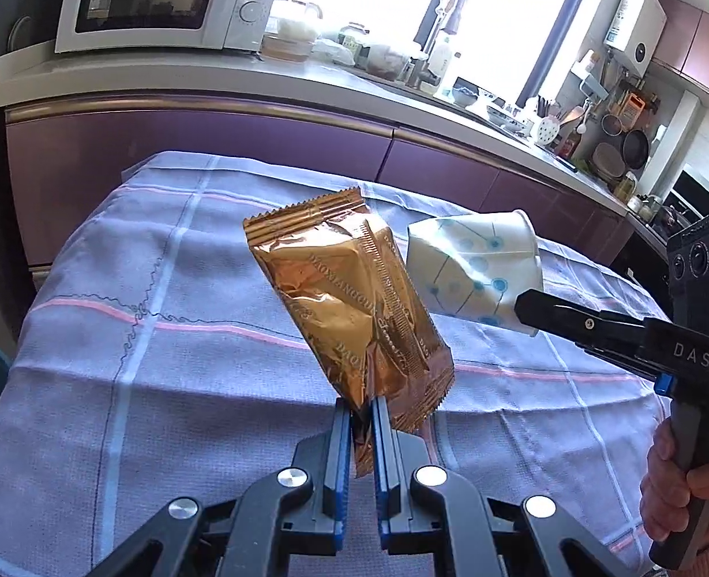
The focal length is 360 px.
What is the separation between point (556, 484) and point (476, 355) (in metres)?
0.116

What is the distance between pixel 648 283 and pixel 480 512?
1.795 meters

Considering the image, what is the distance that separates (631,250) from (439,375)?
174.4cm

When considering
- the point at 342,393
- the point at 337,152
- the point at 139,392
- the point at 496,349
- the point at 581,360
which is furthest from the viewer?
the point at 337,152

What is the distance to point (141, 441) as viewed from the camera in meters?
0.128

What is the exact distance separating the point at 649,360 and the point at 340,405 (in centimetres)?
13.8

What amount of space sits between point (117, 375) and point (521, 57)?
1942 mm

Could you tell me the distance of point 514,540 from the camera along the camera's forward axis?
0.059 meters

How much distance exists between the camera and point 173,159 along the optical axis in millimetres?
330

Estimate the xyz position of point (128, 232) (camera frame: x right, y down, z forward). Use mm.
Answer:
(-164, -44, 220)

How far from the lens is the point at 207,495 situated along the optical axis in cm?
12.5

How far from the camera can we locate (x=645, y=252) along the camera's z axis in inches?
49.16

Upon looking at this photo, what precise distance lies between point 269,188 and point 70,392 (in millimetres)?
259

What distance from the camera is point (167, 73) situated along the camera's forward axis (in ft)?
1.348

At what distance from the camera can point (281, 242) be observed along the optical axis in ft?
0.395

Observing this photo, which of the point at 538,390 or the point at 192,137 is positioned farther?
the point at 192,137

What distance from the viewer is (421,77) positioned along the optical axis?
1.067m

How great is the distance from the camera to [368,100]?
0.586 meters

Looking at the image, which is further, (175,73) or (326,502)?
(175,73)

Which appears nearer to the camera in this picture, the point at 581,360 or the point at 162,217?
the point at 162,217

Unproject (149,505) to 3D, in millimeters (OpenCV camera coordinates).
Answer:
(-88, 89, 110)

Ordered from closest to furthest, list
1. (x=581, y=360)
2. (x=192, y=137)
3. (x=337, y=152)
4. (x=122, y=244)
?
(x=122, y=244), (x=581, y=360), (x=192, y=137), (x=337, y=152)

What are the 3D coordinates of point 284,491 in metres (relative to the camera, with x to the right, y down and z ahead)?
(-0.016, 0.046, 0.070)
